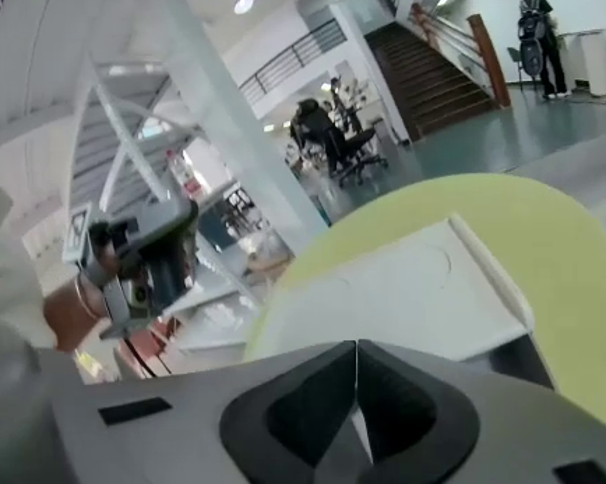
**Check if the spot at pixel column 479, row 343 is closer to camera than the white lid @ column 398, row 288. Reply YES or NO.**
YES

**depth from camera for the spot at pixel column 218, row 242
Report lengths in cm.**
approximately 207.4 centimeters

**Estimate how far the spot at pixel column 365, row 172 lies from the white lid @ column 398, row 288 in the physical scene. Report lengths in cm.**
approximately 261.7 centimeters

**As seen in the photo, which lies farther from the camera: the spot at pixel column 374, row 156 or the spot at pixel column 536, row 148?**
the spot at pixel column 374, row 156

**What distance is the spot at pixel column 489, row 221 from the camera at, in cm?**
approximately 24.1 centimeters

**Can you tell how far the spot at pixel column 460, row 303 is from the camera, in cm?**
approximately 12.0 centimeters

**What's the depth to the spot at pixel column 365, row 172, in cm?**
approximately 251.6 centimeters

**What is the Euclidean distance between the spot at pixel column 489, row 221 and the spot at pixel column 218, row 242, in cm?**
approximately 213.9 centimeters

